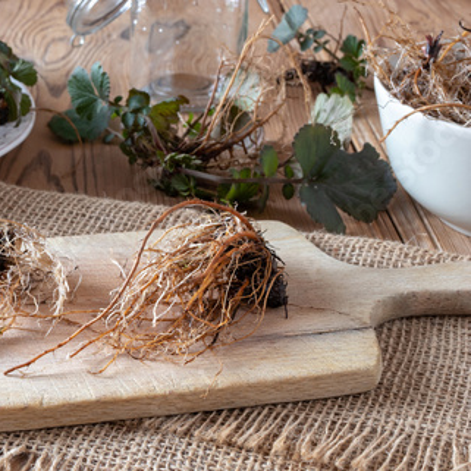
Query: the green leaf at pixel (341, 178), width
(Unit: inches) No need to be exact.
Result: 2 inches.
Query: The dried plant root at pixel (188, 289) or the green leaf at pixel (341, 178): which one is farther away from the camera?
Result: The green leaf.
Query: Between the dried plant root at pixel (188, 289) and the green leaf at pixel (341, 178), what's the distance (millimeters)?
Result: 125 millimeters.
